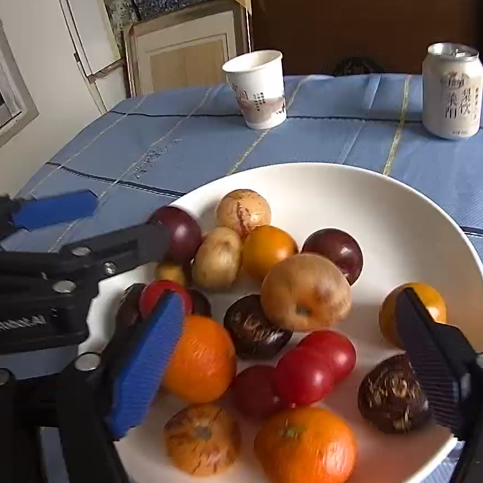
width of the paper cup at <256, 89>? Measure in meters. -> 0.060 metres
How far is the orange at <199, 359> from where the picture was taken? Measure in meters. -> 0.147 metres
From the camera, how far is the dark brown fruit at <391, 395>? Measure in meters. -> 0.138 metres
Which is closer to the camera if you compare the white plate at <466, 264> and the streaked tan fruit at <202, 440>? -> the streaked tan fruit
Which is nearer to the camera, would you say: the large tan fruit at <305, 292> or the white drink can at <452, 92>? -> the large tan fruit
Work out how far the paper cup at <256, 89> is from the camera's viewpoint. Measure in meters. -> 0.382 metres
